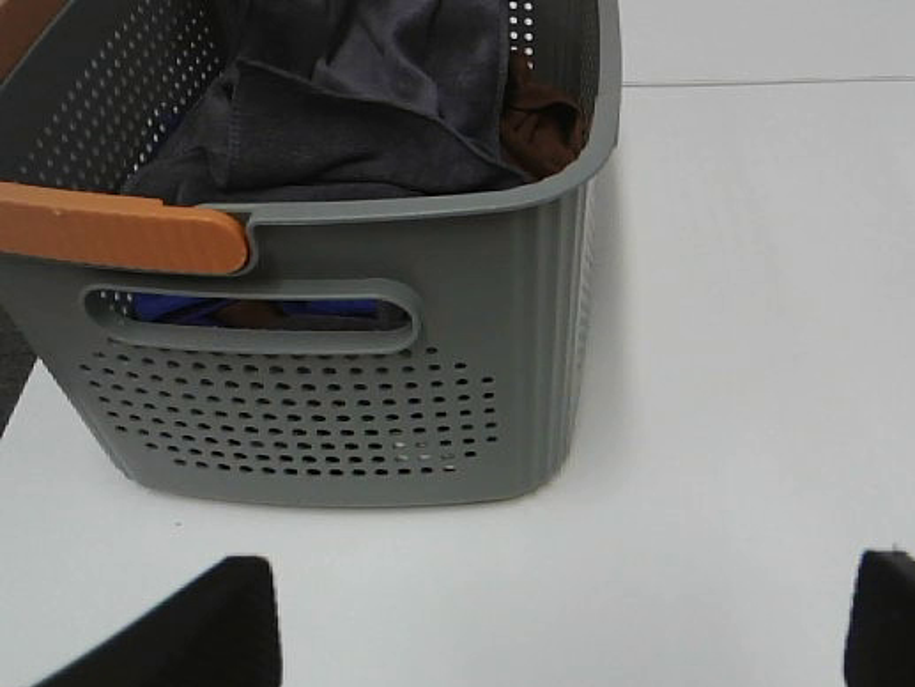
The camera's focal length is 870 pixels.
gripper advance to level with the dark charcoal-grey towel @ (338, 105)	36.6 centimetres.
in-hand camera vertical offset from the tool axis to the orange handle @ (115, 231)	Up 1.9 centimetres.
the grey perforated basket @ (354, 381) left-right offset from the fingertips	Left 8.0 centimetres.
the dark charcoal-grey towel @ (338, 105) L/R of the gripper	Left.
left/right shift for the orange handle @ (115, 231)	Left 14.0 centimetres.
